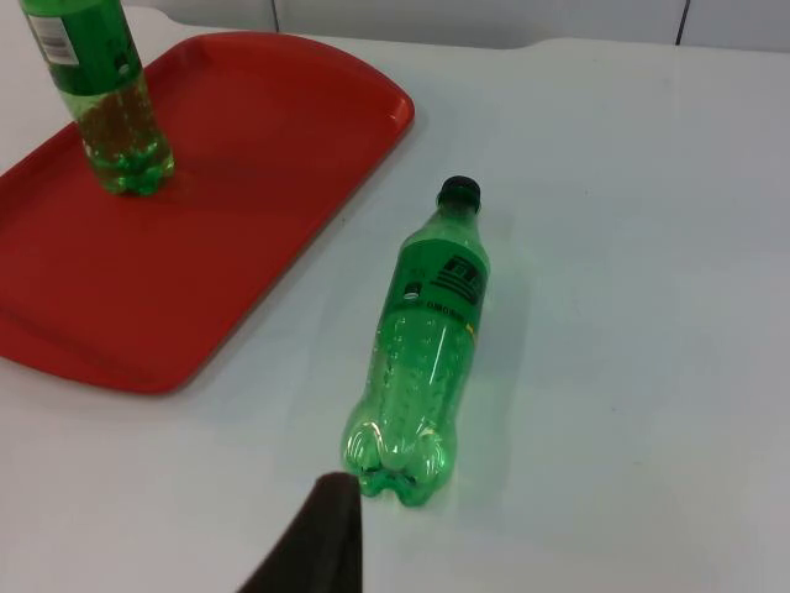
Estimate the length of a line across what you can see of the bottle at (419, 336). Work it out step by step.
Actual size ≈ 5.9 cm
Opposite edges: (378, 326), (473, 351)
Apparent size = sqrt((473 - 378)^2 + (351 - 326)^2) = 98 px
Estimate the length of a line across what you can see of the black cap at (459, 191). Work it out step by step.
Actual size ≈ 2.7 cm
Opposite edges: (442, 188), (479, 196)
Apparent size = sqrt((479 - 442)^2 + (196 - 188)^2) = 38 px
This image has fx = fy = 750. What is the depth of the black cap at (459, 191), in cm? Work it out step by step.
Depth = focal length * actual size / apparent size = 750 * 2.7 / 38 = 53.3 cm
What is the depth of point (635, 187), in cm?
58.6
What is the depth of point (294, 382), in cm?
48.1
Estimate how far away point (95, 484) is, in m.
0.441
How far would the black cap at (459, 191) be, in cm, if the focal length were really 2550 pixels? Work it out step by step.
Depth = focal length * actual size / apparent size = 2550 * 2.7 / 38 = 181.2 cm
